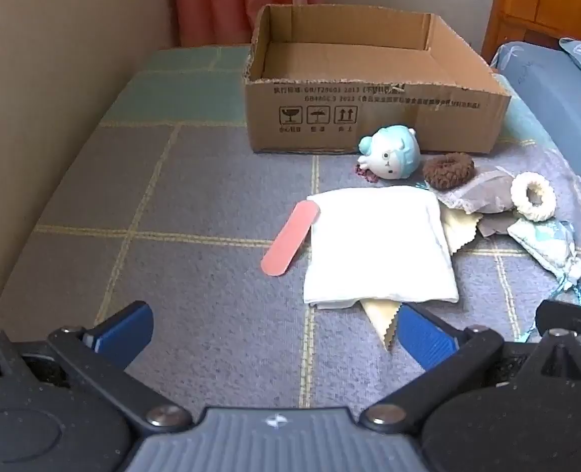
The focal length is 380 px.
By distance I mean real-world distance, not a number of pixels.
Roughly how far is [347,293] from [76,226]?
0.234 m

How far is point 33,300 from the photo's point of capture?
9.56 inches

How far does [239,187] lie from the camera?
320 millimetres

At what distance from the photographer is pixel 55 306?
24.1cm

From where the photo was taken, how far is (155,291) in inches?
10.03

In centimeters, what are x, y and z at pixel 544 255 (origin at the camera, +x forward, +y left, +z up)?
(24.7, -20.1, -1.8)

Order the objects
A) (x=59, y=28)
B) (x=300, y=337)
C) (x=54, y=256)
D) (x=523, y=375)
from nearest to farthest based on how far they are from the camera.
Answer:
(x=523, y=375), (x=300, y=337), (x=54, y=256), (x=59, y=28)

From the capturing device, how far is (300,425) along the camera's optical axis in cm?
6.1

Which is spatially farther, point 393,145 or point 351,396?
point 393,145

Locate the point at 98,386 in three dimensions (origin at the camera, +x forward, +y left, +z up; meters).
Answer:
(0.067, 0.040, -0.032)

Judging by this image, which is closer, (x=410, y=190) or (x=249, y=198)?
(x=410, y=190)

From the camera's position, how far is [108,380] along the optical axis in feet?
0.231

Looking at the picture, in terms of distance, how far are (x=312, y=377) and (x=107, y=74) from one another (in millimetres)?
453

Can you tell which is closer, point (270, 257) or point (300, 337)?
point (300, 337)

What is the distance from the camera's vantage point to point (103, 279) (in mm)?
259

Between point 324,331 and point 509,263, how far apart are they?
6.47 inches

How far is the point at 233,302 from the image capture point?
0.824 ft

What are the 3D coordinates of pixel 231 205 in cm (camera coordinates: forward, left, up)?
(30.7, 4.9, 2.5)

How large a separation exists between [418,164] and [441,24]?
0.895ft

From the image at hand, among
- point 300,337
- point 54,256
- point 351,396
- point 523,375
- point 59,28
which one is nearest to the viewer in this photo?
point 523,375

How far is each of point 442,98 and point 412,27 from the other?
0.813 feet

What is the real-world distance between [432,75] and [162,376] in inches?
17.85

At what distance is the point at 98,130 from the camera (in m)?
0.379
